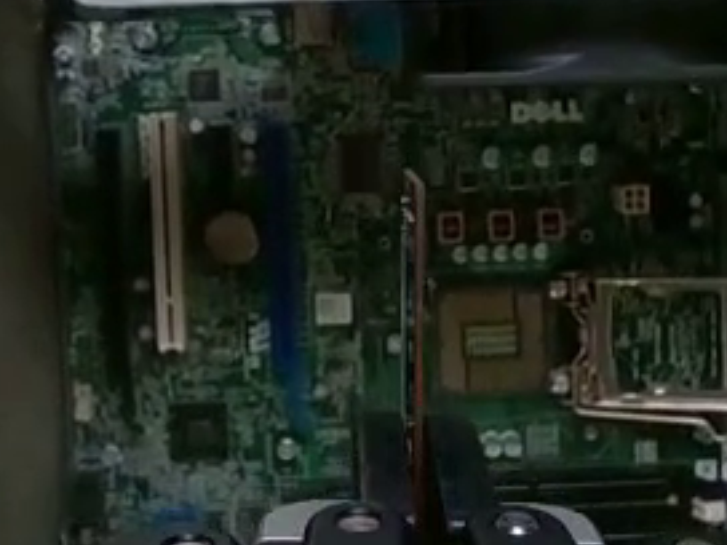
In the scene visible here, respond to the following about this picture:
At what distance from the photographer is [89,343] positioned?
394 millimetres

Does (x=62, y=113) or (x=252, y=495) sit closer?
(x=62, y=113)

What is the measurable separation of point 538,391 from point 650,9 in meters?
0.19

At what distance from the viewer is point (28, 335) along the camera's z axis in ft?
1.16

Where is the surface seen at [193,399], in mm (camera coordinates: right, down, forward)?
(-63, 47, 400)

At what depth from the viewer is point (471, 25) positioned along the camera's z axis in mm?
246

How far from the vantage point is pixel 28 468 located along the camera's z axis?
1.059ft

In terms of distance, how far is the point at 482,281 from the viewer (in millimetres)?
395

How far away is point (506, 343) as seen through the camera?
39.9cm

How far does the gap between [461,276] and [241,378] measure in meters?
0.09

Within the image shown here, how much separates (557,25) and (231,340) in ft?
0.65

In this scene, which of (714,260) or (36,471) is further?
(714,260)

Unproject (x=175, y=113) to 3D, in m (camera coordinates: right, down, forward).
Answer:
(-0.069, -0.058, 0.381)

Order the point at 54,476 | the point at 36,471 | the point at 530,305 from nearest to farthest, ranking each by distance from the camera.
1. the point at 36,471
2. the point at 54,476
3. the point at 530,305

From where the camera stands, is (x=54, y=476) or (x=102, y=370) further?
(x=102, y=370)

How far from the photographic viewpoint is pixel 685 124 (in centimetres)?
38.8

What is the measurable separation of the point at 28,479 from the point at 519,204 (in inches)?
7.62

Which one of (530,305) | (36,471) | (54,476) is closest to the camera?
(36,471)

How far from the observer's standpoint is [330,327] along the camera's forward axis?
39.8cm

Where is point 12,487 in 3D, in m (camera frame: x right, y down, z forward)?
(-0.095, 0.058, 0.291)

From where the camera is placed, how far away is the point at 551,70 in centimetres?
24.4

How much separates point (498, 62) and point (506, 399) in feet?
0.61

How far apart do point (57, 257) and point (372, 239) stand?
0.381ft
